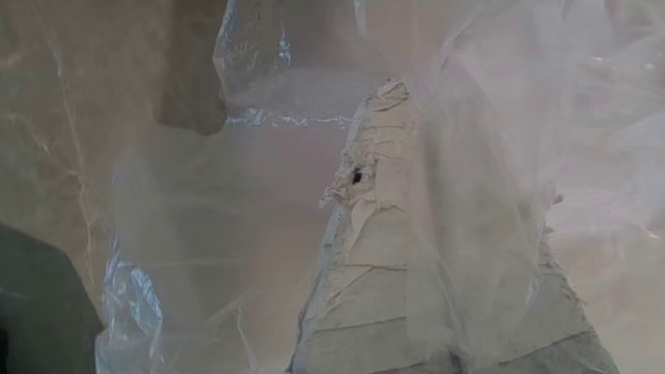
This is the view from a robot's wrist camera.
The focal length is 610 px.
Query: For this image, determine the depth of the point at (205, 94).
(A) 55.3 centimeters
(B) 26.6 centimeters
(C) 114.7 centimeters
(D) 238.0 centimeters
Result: (A)
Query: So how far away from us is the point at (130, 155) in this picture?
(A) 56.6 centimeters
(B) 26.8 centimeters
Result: (A)
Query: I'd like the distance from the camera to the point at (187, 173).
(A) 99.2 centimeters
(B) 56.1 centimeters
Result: (B)
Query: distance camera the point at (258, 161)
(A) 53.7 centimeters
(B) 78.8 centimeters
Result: (A)
